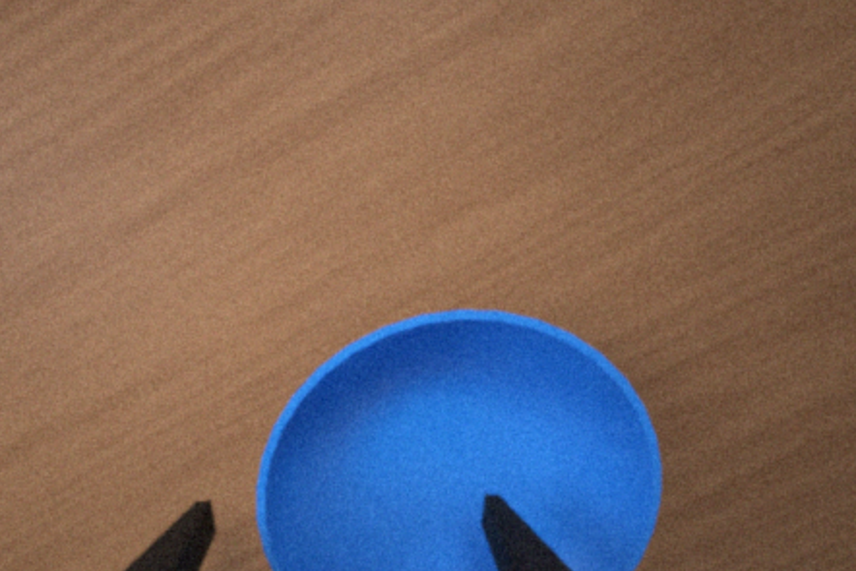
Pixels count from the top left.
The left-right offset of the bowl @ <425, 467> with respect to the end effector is 3cm to the right.
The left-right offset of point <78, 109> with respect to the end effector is 9cm to the left.
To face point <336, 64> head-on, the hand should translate 0cm to the left and 15cm up.
